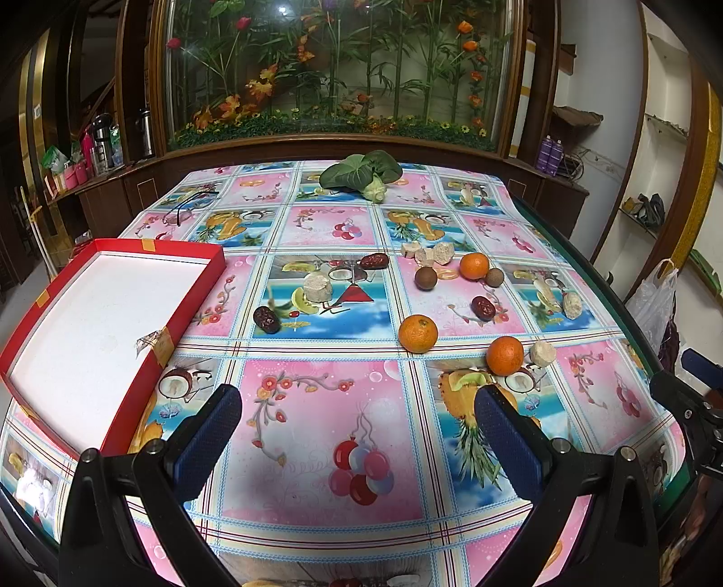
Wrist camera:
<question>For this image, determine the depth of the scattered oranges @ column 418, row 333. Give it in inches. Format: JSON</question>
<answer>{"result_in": 8.4}</answer>
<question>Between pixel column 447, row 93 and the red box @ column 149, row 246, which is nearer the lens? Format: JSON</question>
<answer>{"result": "red box @ column 149, row 246"}</answer>
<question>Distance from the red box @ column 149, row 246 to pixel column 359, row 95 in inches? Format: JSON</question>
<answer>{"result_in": 48.5}</answer>
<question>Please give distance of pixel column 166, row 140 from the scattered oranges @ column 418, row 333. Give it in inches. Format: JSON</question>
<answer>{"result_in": 62.1}</answer>
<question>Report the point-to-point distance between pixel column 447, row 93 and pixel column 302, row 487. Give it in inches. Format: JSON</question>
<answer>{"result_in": 61.8}</answer>
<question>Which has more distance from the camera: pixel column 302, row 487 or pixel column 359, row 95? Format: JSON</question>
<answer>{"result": "pixel column 359, row 95"}</answer>
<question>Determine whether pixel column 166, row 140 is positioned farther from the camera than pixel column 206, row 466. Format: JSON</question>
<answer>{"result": true}</answer>
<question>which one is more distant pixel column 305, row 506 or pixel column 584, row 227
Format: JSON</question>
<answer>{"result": "pixel column 584, row 227"}</answer>
